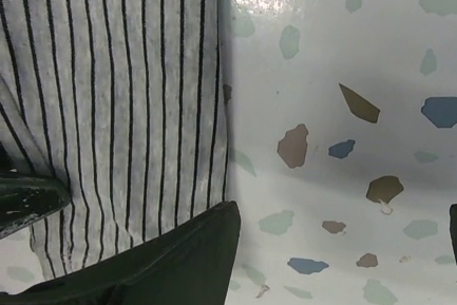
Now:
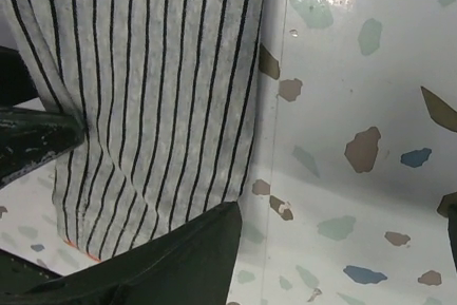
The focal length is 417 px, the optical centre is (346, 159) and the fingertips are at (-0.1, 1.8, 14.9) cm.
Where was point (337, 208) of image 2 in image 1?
[275, 204]
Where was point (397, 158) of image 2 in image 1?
[325, 151]
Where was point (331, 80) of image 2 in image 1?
[259, 84]
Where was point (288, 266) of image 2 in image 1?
[235, 266]
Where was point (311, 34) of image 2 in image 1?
[237, 42]
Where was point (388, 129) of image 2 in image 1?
[315, 125]
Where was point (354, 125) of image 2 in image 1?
[283, 124]
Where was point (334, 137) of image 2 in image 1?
[266, 137]
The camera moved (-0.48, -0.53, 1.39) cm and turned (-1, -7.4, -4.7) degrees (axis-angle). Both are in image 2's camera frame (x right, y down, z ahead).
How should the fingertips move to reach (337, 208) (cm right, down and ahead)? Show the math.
Match in image 1: (275, 204)
Lens distortion: small
With the camera's turn undone = (275, 204) rotated by (1, 7.4, 4.7) degrees = (326, 192)
Disparity in y = 192 - 208 = -16 px
Pixels from centre = 192 - 159 = 33 px
Depth = (focal length × move down - pixels from centre × move ahead) / disparity = (417 × (-0.53) - 33 × 1.39) / (-16) = (-221.01 - 45.87) / (-16) = -266.88 / (-16) = 16.7 cm
Right of the camera = (x - centre x) × depth / focal length = (337 - 346) × 16.7 / 417 = -0.4 cm
Down from the camera = (y - centre y) × depth / focal length = (208 - 159) × 16.7 / 417 = 2.0 cm
Offset = (right, down, depth) - fingertips = (-0.4, 2.0, 16.7) - (-0.1, 1.8, 14.9) = (-0.3, 0.2, 1.8) cm
Would the fingertips close on that exact spot? maybe
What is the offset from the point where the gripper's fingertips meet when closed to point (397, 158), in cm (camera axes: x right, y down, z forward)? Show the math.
Match in image 1: (325, 151)
Lens distortion: small
With the camera's turn undone = (325, 151) rotated by (1, 7.4, 4.7) degrees = (380, 144)
Disparity in x = 380 - 397 = -17 px
Pixels from centre = 380 - 346 = 34 px
Depth = (focal length × move right - pixels from centre × move ahead) / disparity = (417 × (-0.48) - 34 × 1.39) / (-17) = (-200.16 - 47.26) / (-17) = -247.42 / (-17) = 14.6 cm
Right of the camera = (x - centre x) × depth / focal length = (397 - 346) × 14.6 / 417 = 1.8 cm
Down from the camera = (y - centre y) × depth / focal length = (158 - 159) × 14.6 / 417 = 0.0 cm
Offset = (right, down, depth) - fingertips = (1.8, 0.0, 14.6) - (-0.1, 1.8, 14.9) = (1.9, -1.8, -0.3) cm
Would the fingertips close on that exact spot? maybe
